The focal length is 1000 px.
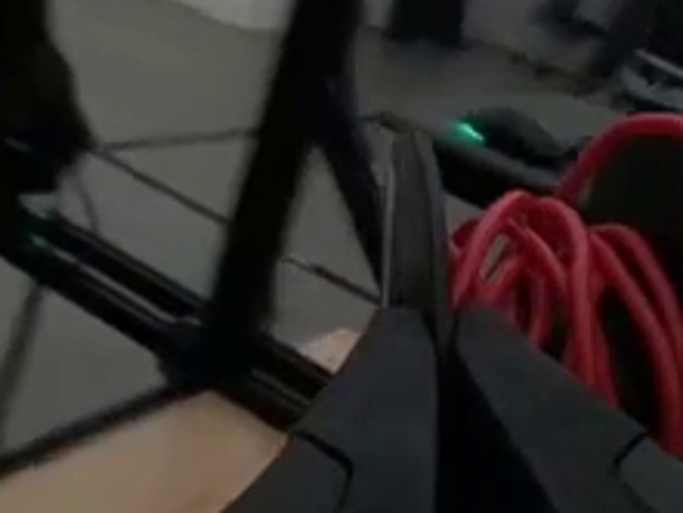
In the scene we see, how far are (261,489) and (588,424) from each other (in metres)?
0.025

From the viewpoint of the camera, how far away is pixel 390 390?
0.081 meters

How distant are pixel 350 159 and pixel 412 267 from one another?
54.5 cm

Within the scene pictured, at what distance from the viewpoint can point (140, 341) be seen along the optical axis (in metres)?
0.758

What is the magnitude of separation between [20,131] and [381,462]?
30.11 inches

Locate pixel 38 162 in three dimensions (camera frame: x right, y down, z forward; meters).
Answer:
(-0.243, -0.076, 0.803)

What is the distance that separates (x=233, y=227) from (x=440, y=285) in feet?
1.935

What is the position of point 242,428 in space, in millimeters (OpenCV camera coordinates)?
(-66, 114, 686)

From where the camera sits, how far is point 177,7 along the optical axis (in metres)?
5.727

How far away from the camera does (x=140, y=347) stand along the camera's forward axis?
2.535 ft

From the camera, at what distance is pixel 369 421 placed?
76mm

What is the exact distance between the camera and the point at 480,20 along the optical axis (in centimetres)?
569.3

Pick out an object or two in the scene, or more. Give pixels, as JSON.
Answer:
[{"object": "red cord", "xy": [610, 285]}]

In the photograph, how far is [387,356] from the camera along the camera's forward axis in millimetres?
88

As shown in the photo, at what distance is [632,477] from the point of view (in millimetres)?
67
